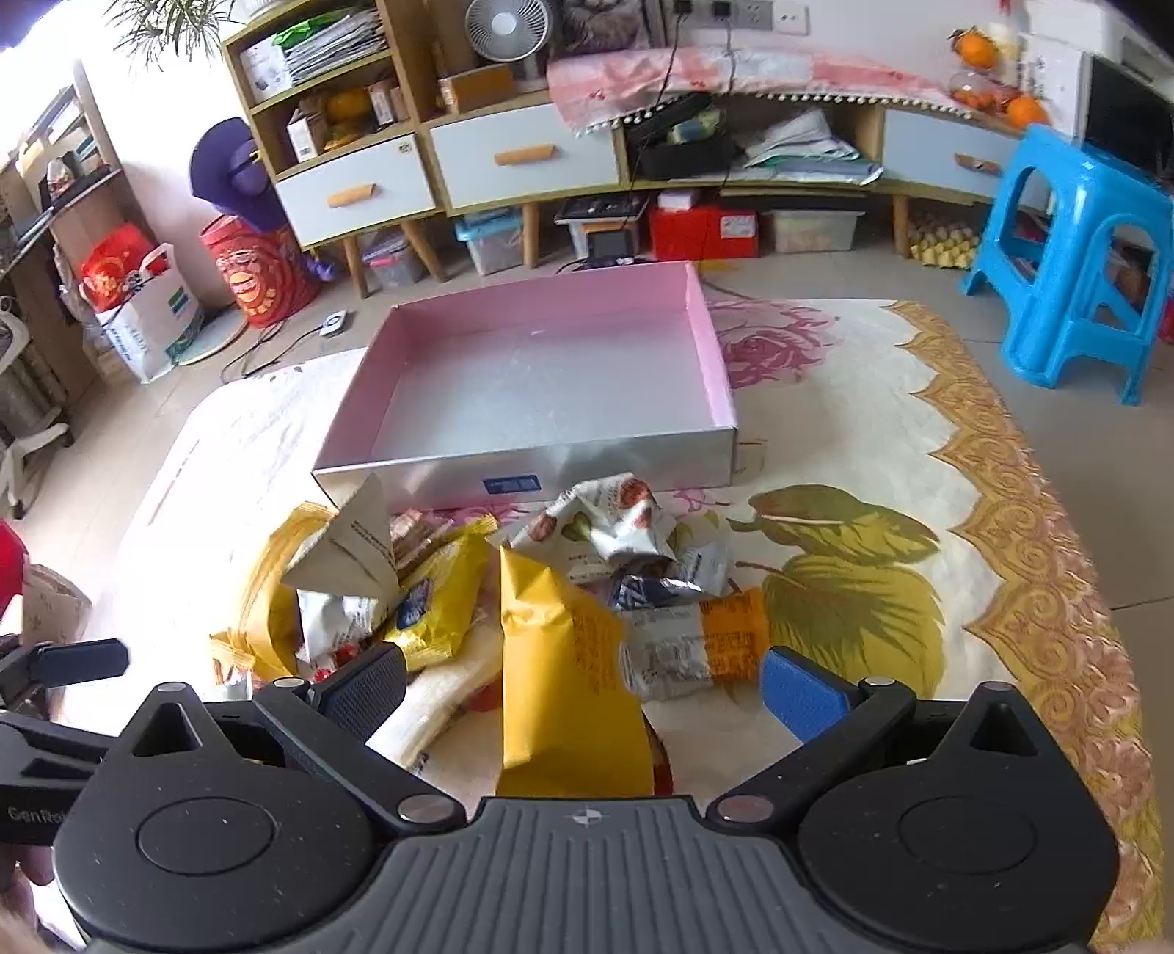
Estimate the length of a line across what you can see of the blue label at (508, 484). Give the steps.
Physical span ≈ 3.2 cm
Opposite edges: (485, 487), (539, 482)
Span in the image = sqrt((539 - 485)^2 + (487 - 482)^2) = 54 px
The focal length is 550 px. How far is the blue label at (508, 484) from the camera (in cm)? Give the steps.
Distance from the camera = focal length * physical span / span in the image = 550 * 3.2 / 54 = 32.6 cm
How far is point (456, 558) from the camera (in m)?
0.272
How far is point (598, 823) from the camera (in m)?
0.054
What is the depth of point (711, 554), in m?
0.261
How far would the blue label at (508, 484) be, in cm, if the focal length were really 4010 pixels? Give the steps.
Distance from the camera = focal length * physical span / span in the image = 4010 * 3.2 / 54 = 237.6 cm
